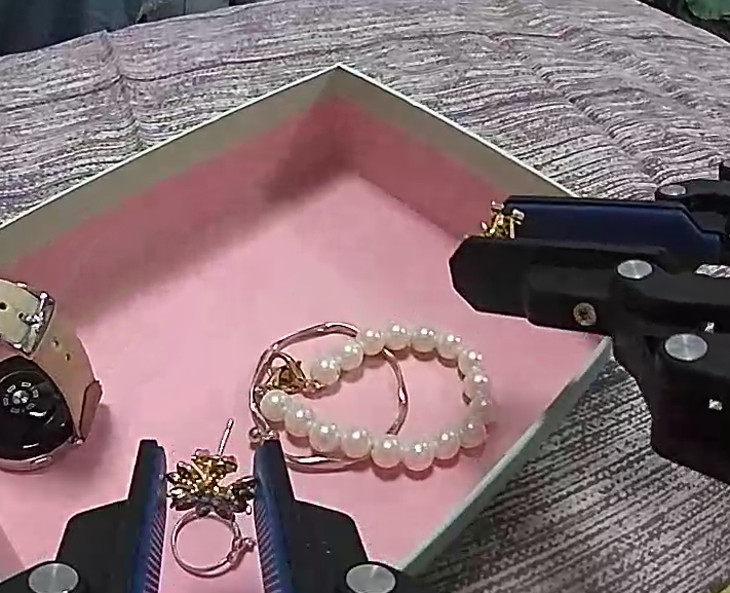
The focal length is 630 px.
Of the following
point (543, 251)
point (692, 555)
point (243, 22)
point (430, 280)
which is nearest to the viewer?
point (543, 251)

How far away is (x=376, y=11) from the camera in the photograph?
39.7 centimetres

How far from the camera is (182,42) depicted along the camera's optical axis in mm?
352

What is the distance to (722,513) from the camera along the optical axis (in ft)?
0.60

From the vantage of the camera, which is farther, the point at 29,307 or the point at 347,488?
the point at 347,488

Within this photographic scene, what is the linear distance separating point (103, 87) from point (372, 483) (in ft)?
0.84

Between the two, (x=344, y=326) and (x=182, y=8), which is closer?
(x=344, y=326)

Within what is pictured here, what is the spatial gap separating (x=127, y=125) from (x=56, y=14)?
0.57 meters

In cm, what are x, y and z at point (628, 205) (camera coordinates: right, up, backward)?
(6.4, 2.1, -14.2)

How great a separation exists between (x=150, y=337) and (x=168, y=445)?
43mm

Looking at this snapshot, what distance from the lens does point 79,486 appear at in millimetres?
165

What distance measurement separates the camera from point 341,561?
8.8 centimetres

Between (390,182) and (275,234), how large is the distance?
55 mm

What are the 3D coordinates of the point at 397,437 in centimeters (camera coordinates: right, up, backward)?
(1.1, -4.1, -18.6)

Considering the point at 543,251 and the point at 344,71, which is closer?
the point at 543,251

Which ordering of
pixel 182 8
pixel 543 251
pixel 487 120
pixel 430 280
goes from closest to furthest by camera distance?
1. pixel 543 251
2. pixel 430 280
3. pixel 487 120
4. pixel 182 8

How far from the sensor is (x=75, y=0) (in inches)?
27.52

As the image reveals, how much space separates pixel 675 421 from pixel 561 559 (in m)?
0.10

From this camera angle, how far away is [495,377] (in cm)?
21.2

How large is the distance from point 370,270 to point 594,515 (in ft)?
0.39

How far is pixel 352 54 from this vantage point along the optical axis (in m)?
0.35

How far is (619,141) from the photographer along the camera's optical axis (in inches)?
12.74

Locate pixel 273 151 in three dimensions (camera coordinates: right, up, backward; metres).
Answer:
(-0.035, 0.057, -0.242)
